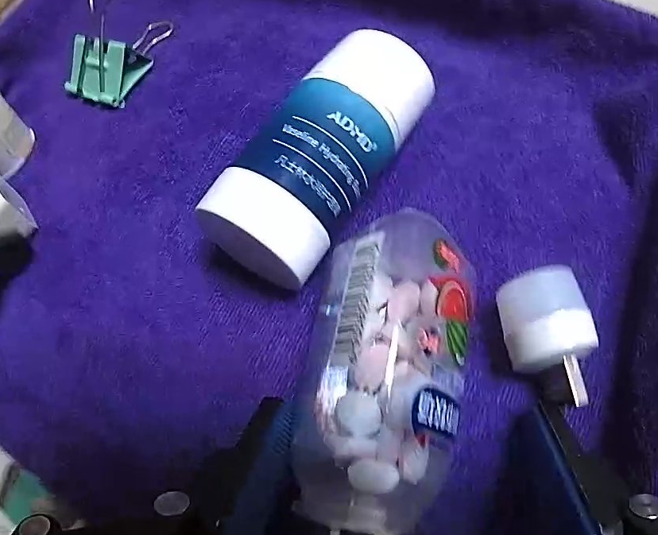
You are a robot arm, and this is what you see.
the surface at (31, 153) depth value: 7.5 in
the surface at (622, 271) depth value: 5.0 in
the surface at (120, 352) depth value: 5.6 in
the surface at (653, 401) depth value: 3.7 in
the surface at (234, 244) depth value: 5.1 in
